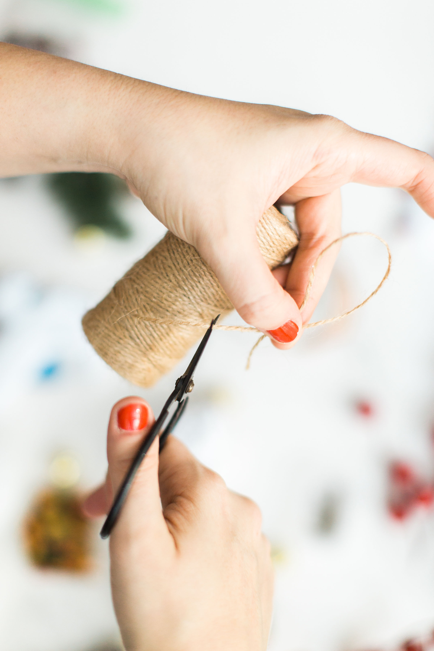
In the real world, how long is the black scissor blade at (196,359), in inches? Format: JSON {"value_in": 1.9}
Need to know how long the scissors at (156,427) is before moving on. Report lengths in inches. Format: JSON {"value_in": 4.7}
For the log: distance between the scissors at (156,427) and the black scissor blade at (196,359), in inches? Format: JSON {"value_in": 1.6}
